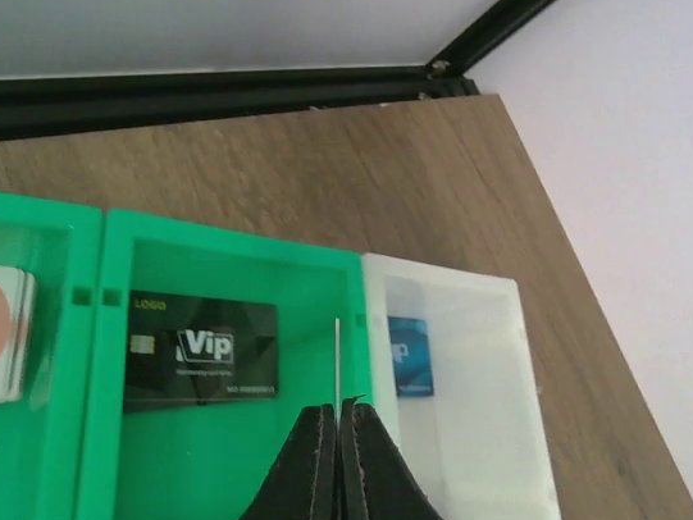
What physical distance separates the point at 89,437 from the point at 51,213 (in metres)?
0.08

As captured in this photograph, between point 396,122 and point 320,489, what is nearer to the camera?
point 320,489

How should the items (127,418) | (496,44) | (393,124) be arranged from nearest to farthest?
1. (127,418)
2. (393,124)
3. (496,44)

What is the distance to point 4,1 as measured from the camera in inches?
9.91

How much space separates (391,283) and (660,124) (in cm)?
33.2

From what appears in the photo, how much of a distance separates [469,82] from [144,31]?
361 millimetres

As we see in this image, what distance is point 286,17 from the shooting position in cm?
37.2

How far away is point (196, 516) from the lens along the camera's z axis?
24.4cm

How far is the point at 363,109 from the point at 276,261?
0.22 metres

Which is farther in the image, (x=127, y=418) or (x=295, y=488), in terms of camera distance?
(x=127, y=418)

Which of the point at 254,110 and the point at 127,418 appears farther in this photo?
the point at 254,110

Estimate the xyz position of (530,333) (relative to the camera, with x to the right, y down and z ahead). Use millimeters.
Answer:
(161, 64, 443)

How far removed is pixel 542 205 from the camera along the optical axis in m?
0.52

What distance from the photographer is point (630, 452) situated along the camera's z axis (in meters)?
0.47

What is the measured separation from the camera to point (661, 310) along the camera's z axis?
48.4 cm

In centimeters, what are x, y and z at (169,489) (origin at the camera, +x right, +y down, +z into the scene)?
(-8.6, 11.1, 24.1)

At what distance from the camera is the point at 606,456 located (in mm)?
449

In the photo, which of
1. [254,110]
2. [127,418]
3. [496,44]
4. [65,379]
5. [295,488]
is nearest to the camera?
[295,488]

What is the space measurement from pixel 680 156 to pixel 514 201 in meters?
0.14

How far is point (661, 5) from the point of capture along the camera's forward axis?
0.42 metres

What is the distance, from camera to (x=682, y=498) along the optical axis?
1.628 ft

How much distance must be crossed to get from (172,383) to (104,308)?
0.282ft

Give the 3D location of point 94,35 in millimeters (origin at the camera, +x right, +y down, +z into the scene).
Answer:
(-157, -140, 304)
